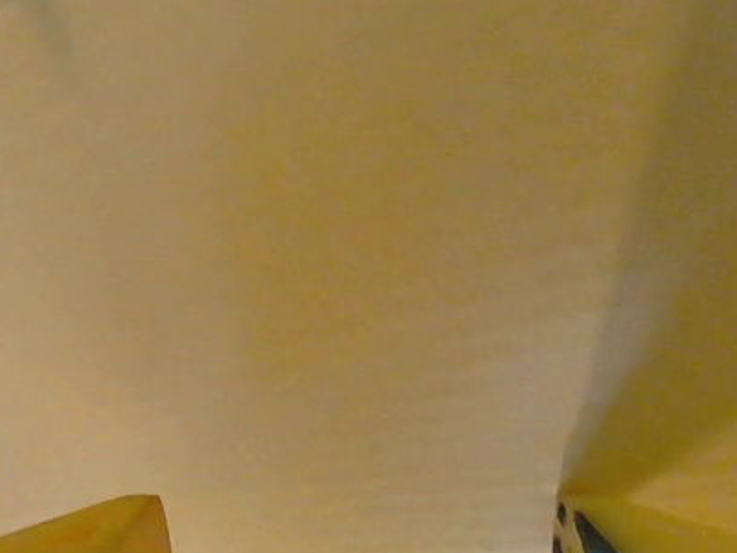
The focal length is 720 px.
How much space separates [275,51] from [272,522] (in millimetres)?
82

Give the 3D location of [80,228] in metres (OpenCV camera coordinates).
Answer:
(-0.039, -0.006, 0.095)

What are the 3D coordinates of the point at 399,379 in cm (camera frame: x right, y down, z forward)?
(0.4, 1.3, 9.3)

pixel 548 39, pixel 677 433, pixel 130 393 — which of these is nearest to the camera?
pixel 548 39

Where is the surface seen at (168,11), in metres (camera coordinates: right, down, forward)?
(-0.021, -0.027, 0.073)

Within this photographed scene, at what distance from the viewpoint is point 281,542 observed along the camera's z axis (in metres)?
0.124

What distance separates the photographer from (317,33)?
0.070 m

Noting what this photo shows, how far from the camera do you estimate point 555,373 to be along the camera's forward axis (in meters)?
0.084

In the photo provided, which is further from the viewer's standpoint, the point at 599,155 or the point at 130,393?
the point at 130,393

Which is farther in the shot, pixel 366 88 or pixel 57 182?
pixel 57 182

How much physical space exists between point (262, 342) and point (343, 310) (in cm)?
1.4

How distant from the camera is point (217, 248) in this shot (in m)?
0.090

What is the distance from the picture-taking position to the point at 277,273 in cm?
8.9

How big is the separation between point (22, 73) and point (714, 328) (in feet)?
0.272

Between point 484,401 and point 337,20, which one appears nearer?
point 337,20

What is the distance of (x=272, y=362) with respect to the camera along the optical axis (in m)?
0.099

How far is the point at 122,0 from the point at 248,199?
2.5 cm

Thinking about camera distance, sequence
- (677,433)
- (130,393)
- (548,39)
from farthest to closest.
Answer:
(130,393)
(677,433)
(548,39)

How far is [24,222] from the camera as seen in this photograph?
0.098 m

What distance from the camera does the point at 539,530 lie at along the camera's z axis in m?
0.101

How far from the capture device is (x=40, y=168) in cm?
9.1

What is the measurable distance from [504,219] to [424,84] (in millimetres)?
16

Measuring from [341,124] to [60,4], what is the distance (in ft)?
0.111
